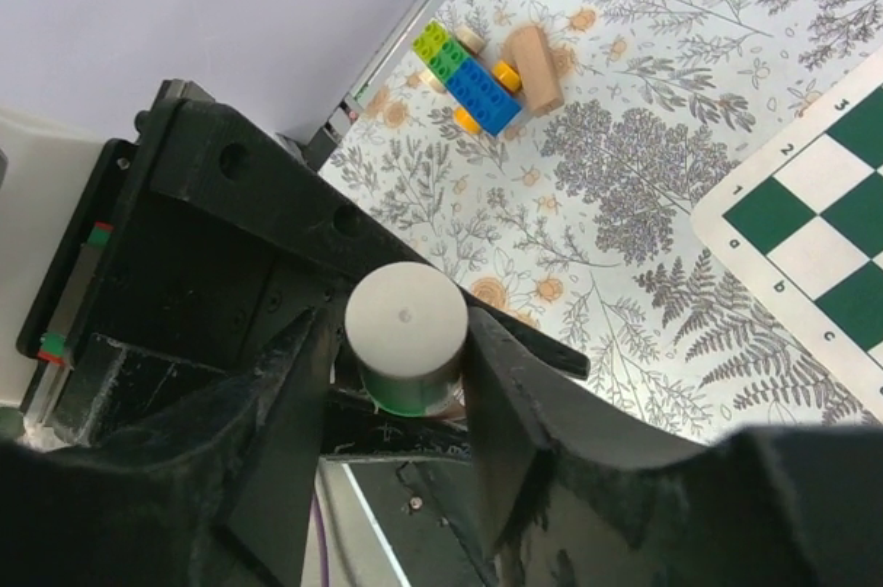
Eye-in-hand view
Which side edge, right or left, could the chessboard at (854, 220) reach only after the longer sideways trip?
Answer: Left
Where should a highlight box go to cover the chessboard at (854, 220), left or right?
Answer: Right
